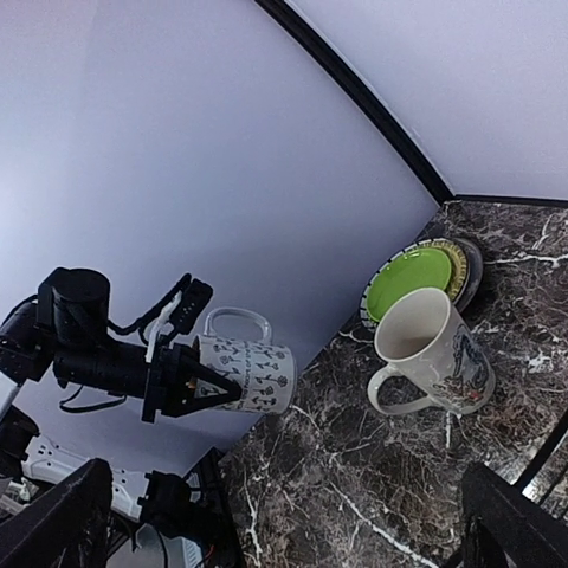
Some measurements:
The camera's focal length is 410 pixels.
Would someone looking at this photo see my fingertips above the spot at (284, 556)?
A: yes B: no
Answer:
A
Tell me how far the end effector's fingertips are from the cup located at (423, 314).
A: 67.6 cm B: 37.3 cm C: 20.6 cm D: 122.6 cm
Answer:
B
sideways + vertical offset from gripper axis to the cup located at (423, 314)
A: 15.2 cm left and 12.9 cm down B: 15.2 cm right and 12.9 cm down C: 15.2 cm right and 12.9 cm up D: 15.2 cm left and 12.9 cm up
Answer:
B
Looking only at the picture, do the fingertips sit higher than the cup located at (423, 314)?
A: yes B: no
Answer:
B
